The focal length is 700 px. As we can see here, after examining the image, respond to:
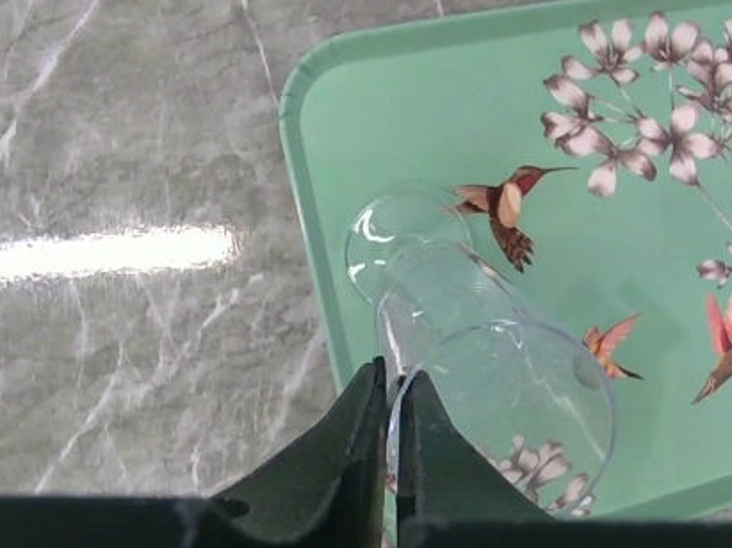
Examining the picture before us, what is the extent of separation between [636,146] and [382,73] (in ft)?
0.501

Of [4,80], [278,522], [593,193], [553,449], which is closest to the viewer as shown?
[278,522]

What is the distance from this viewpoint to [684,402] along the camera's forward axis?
0.406 meters

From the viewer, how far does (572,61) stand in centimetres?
39.0

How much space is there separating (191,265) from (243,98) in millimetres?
91

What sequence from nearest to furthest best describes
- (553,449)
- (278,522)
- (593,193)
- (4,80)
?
(278,522), (4,80), (593,193), (553,449)

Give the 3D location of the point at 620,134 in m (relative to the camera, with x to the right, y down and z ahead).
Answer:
(0.147, -0.081, 0.394)

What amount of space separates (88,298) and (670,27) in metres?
0.356

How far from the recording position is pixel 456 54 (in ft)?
1.253

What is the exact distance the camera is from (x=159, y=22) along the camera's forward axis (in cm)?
36.7

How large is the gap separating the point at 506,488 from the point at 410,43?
331mm

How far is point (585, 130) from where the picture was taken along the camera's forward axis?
1.284 feet

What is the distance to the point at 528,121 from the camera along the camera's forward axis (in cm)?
38.7

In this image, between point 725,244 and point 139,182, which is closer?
point 139,182

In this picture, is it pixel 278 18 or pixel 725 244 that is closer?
pixel 278 18

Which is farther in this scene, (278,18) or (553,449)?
(553,449)

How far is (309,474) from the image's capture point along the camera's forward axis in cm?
8.8

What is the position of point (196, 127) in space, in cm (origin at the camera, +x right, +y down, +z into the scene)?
(-8.7, -7.6, 37.1)

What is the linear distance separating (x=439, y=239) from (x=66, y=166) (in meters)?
0.194

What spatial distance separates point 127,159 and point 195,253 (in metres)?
0.058

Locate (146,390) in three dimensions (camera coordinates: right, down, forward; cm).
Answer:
(-11.4, 6.1, 37.3)

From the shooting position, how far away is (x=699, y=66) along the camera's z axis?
0.399 metres

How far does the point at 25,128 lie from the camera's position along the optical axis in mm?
361
